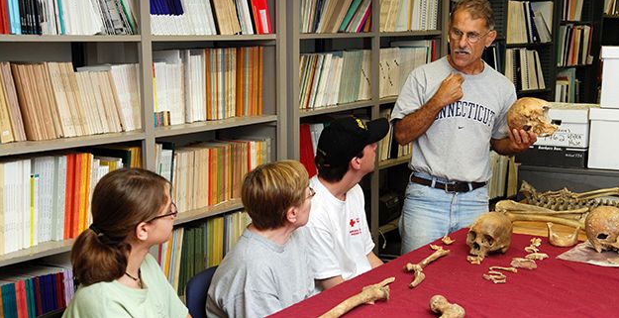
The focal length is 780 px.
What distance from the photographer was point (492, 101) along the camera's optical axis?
322 cm

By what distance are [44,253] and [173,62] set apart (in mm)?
956

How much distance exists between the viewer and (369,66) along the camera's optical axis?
431cm

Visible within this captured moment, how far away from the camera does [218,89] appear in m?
3.41

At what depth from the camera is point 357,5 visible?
13.5 ft

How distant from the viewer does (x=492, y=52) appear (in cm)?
529

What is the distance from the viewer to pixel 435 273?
233 centimetres

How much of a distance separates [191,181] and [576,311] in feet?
5.73

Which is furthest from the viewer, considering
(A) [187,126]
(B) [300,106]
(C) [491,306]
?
(B) [300,106]

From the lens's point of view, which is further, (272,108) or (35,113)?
(272,108)

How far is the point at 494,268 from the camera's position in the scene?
2387 millimetres

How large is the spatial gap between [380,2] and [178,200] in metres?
1.71

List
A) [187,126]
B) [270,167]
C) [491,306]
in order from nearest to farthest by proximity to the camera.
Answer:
[491,306], [270,167], [187,126]

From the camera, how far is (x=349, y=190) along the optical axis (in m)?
2.82

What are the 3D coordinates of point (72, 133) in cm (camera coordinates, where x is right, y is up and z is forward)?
(-85, 9, 281)

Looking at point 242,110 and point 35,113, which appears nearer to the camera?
point 35,113

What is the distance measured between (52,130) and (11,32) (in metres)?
0.37

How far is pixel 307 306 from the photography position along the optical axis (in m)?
2.02

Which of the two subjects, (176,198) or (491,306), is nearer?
(491,306)

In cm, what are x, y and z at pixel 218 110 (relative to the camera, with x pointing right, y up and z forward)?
(-40, 21, 343)

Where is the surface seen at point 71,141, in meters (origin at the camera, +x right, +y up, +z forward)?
(-0.83, 0.06, 2.74)

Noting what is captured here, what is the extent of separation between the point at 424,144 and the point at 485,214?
732 millimetres

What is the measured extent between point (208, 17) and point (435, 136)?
1071 millimetres
